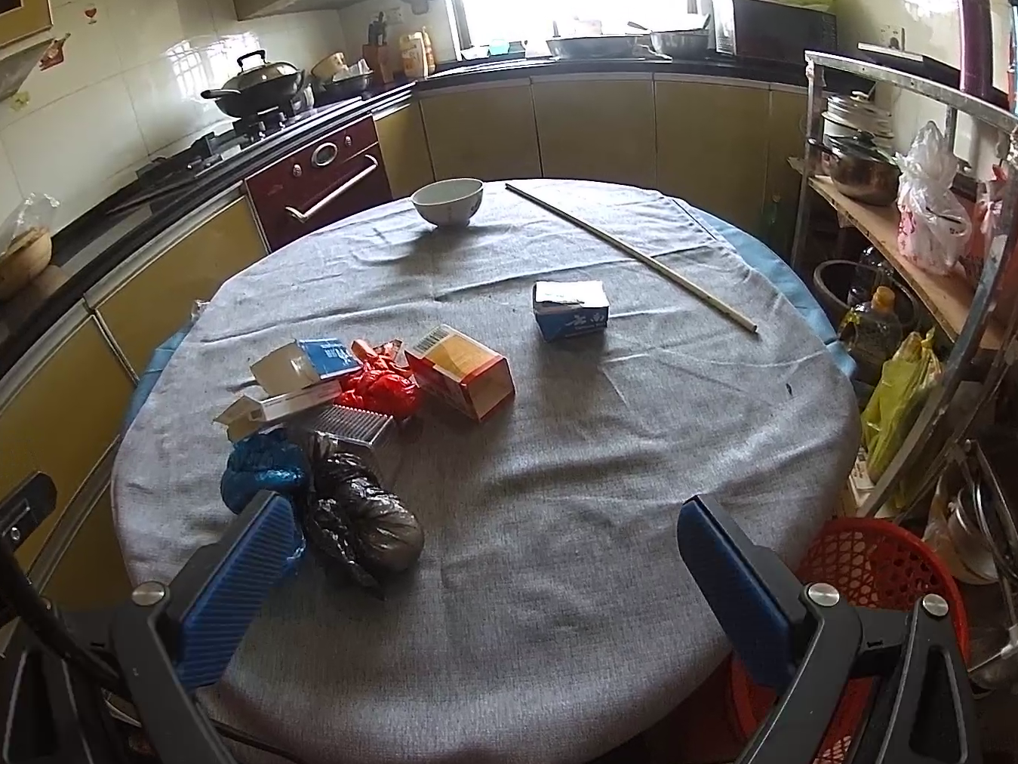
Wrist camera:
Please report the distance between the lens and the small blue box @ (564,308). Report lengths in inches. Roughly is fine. 17in.
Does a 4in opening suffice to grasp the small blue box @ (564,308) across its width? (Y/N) Y.
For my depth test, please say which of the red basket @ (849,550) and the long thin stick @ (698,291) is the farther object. The long thin stick.
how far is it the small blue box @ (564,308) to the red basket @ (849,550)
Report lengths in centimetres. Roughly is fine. 36cm.
